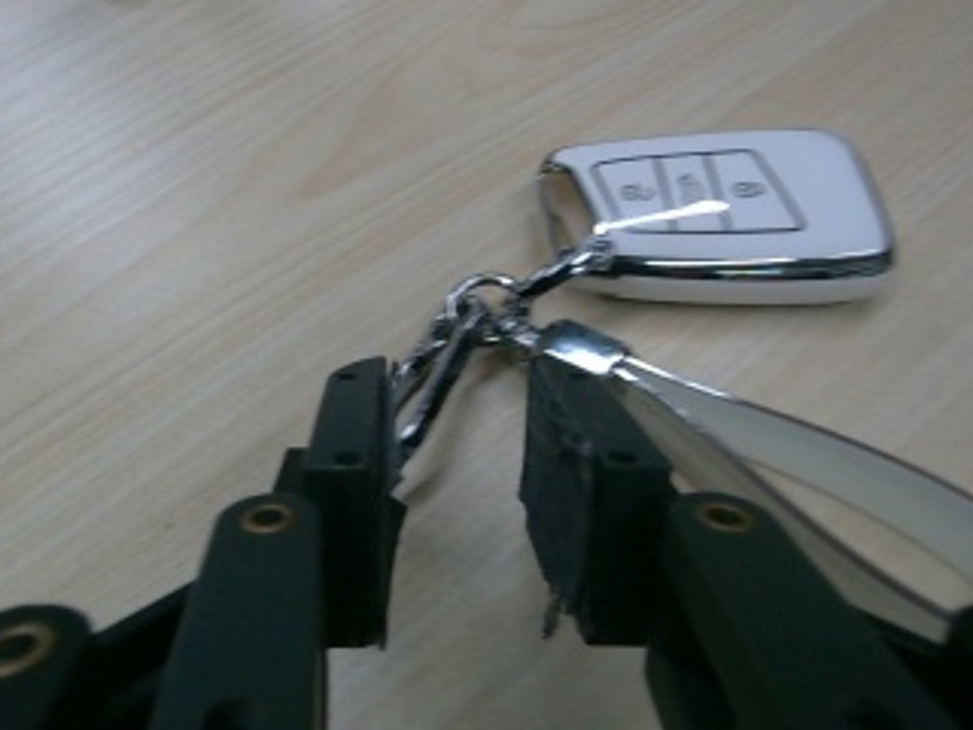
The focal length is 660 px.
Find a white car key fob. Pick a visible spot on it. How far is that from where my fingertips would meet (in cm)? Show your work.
Where the fingertips would meet: pixel (463, 409), depth ≈ 11.4 cm
White car key fob: pixel (737, 217), depth ≈ 12.9 cm
Ahead = object depth - fingertip depth = 12.9 - 11.4 = 1.5 cm
Right of the fingertips ≈ 5.5 cm
Down from the fingertips ≈ -3.6 cm
Total distance = sqrt(ahead^2 + right^2 + down^2) = sqrt(1.5^2 + 5.5^2 + (-3.6)^2) = 6.7 cm
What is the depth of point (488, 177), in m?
0.17
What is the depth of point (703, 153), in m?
0.14
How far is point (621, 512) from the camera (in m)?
0.07
